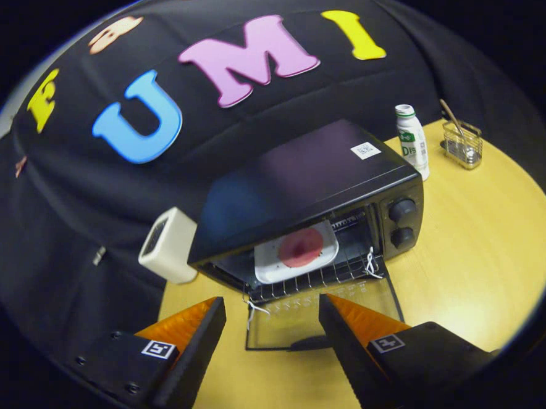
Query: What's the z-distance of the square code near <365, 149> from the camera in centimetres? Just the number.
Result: 24.9
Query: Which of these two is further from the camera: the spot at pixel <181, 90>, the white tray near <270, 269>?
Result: spot at pixel <181, 90>
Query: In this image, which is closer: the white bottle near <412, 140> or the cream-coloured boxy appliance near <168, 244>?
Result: white bottle
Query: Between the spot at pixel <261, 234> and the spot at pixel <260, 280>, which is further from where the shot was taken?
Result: spot at pixel <260, 280>
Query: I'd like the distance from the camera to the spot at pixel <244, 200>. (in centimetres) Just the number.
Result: 31.0
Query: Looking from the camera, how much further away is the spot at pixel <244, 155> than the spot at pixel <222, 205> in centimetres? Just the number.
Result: 33.8
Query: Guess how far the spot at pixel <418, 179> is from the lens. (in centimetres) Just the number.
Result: 17.8
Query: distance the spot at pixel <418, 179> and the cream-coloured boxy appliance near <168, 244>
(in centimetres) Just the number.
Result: 55.9
